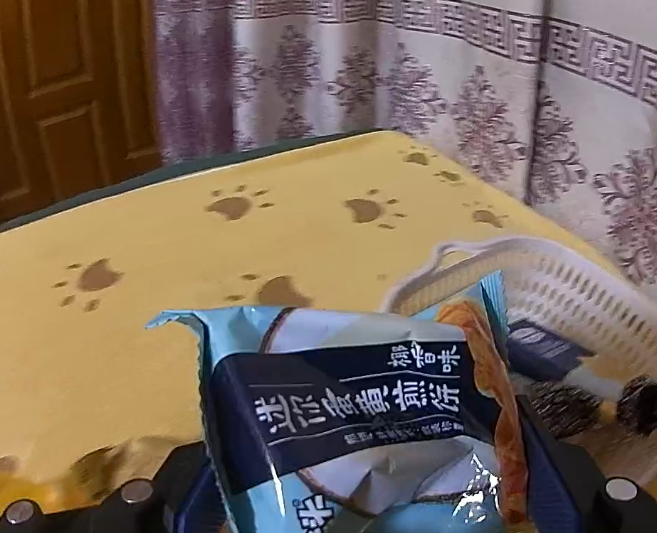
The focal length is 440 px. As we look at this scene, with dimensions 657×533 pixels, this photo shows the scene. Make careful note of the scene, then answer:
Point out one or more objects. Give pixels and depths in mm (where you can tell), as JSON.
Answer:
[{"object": "yellow paw-print tablecloth", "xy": [99, 360], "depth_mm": 273}, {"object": "white slotted basket", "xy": [583, 303], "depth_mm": 259}, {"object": "wooden door", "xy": [20, 33]}, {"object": "light-blue snack packet", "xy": [362, 410], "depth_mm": 87}]

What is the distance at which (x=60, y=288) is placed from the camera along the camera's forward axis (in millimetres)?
328

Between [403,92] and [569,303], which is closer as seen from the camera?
[569,303]

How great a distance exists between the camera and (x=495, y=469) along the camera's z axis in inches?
3.44

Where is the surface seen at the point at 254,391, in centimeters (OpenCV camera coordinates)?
(-1.5, 2.4, 8.3)

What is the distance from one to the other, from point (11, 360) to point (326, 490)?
0.311m

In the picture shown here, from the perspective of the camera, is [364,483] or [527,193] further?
[527,193]

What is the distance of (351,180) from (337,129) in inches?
7.53

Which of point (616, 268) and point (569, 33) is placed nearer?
point (569, 33)

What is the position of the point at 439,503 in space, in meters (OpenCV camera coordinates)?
(0.023, 0.052, 0.083)

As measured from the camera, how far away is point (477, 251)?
26.2cm

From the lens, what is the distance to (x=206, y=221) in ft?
1.329

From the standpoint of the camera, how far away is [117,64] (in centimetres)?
99.2

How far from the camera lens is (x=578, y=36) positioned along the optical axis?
0.317 metres

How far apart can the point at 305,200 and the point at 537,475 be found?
1.246 feet

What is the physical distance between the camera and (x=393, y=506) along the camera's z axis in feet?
0.261

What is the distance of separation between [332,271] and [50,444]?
24.9 cm

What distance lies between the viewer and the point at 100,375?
0.864ft
